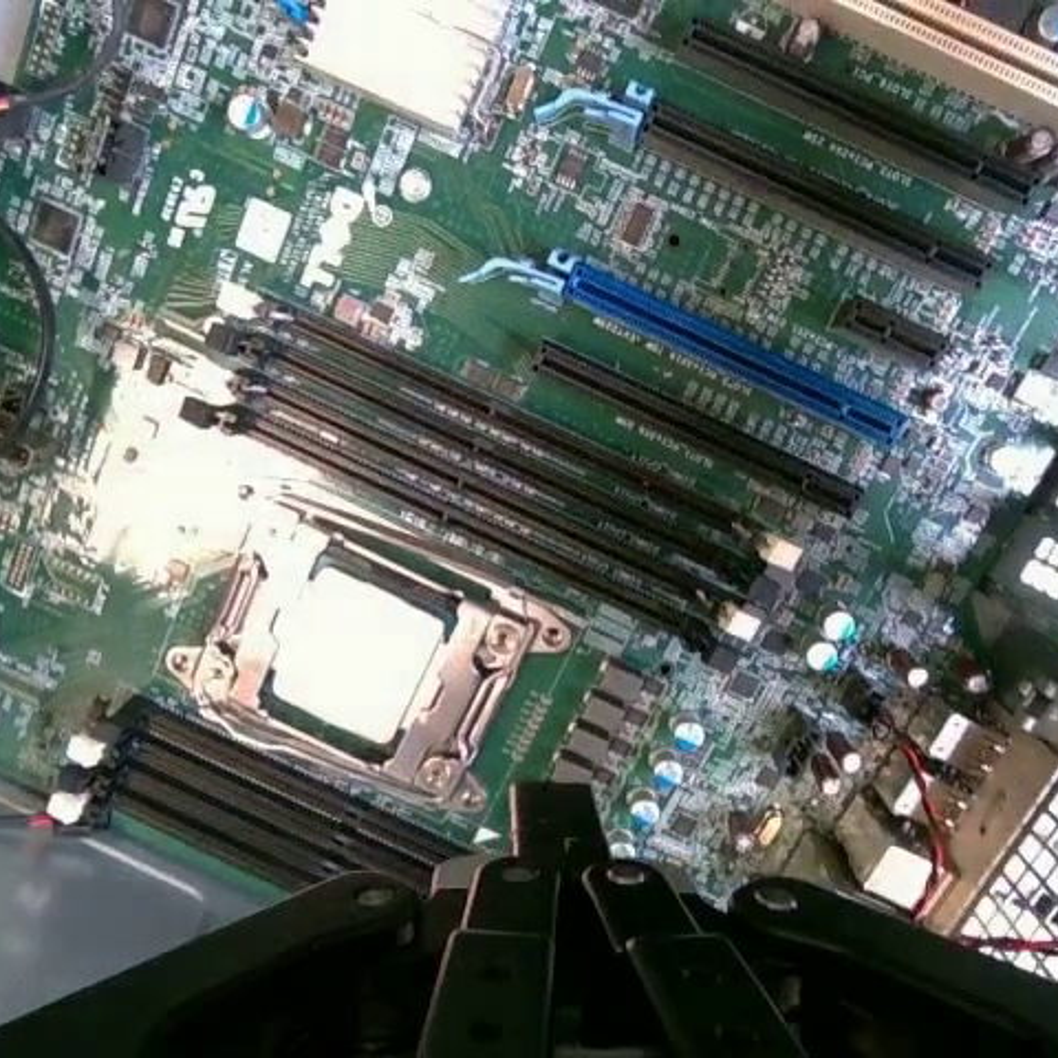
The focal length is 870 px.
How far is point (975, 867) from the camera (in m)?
0.211
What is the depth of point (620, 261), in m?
0.217
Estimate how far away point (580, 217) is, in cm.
21.6
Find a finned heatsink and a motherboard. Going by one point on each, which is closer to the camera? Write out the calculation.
Finned heatsink: pixel (424, 56), depth ≈ 20.3 cm
Motherboard: pixel (565, 391), depth ≈ 22.6 cm
Comparison: 20.3 < 22.6
Closer: finned heatsink
